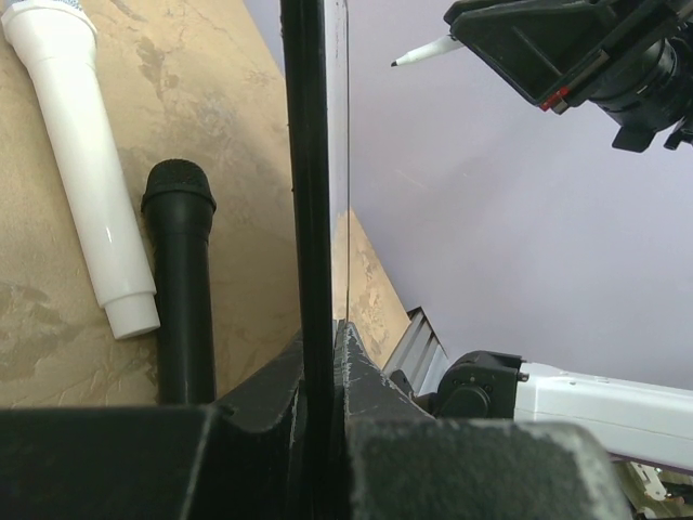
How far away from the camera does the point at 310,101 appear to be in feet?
0.222

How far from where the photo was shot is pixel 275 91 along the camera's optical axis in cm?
59.6

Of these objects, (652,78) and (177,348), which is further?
(652,78)

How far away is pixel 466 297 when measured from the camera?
0.682 metres

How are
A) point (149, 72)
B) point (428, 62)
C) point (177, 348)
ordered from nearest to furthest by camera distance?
point (177, 348), point (149, 72), point (428, 62)

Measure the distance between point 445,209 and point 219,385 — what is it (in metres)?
0.464

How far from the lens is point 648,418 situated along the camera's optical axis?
1.048 ft

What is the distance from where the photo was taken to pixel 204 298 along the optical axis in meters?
0.274

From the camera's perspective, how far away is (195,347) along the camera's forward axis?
25.5 cm

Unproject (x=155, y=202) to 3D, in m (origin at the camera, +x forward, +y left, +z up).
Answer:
(0.279, 0.132, 0.041)

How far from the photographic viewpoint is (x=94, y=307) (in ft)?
0.792

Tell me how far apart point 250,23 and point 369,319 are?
0.472 metres

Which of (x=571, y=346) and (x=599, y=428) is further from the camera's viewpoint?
(x=571, y=346)

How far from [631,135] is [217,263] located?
0.358 metres

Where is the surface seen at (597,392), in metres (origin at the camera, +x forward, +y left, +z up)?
(0.336, -0.196, -0.104)

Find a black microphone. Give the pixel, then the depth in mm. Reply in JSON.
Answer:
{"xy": [185, 282], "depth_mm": 268}

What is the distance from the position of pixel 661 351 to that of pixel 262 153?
0.617 m

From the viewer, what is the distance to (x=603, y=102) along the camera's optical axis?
12.27 inches

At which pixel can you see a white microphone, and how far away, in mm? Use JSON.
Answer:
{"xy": [76, 163], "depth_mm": 242}
